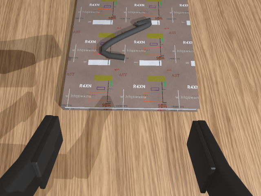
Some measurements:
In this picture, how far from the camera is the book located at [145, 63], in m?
about 0.247 m

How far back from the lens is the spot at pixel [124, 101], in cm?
about 22.9 cm

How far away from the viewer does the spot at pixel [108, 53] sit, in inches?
about 9.6 in

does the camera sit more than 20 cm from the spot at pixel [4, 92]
yep

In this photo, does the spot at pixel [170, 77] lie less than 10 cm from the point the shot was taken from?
nope

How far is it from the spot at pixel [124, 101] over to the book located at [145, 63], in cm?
about 5.4 cm

